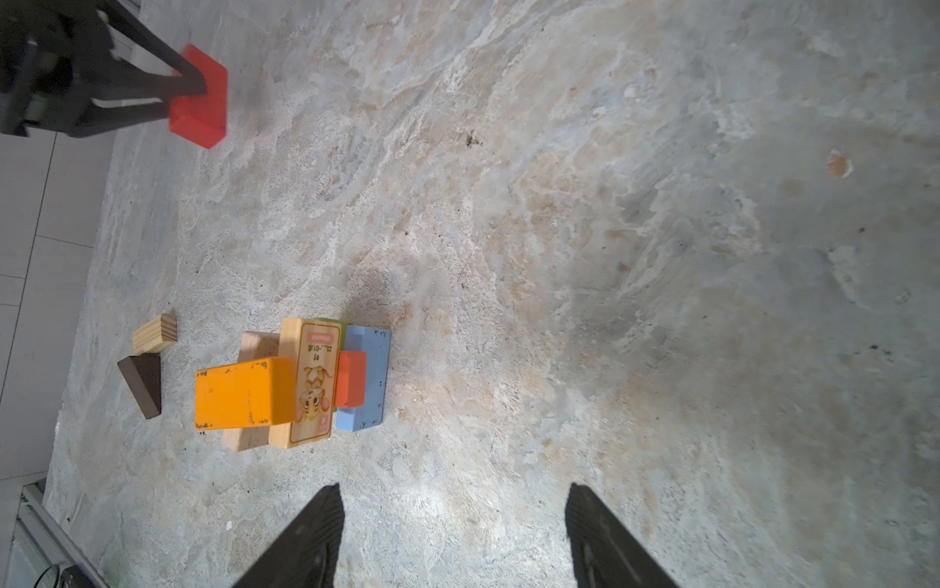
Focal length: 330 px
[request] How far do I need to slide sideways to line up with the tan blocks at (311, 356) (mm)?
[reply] left by 71 millimeters
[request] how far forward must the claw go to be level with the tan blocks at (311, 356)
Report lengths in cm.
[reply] about 8.3 centimeters
